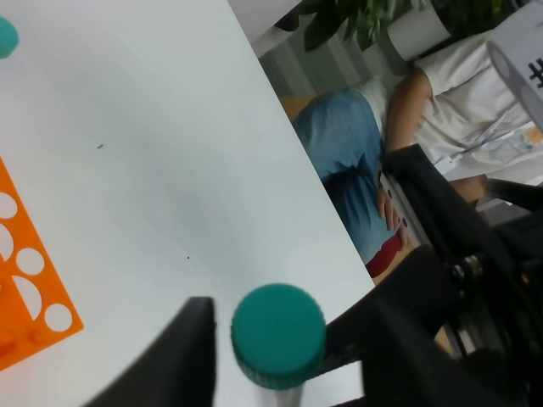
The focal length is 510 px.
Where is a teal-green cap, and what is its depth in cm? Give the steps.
Pixel: (279, 335)
Edge pixels: (278, 283), (278, 390)
Size in pixels = 390 − 283 = 107 px
Real size ≈ 2.2 cm
Distance from the camera = focal length × real size ÷ size in pixels = 510 × 2.2 ÷ 107 = 10.5 cm
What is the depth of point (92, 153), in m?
0.410
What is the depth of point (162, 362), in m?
0.091
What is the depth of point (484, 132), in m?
1.183
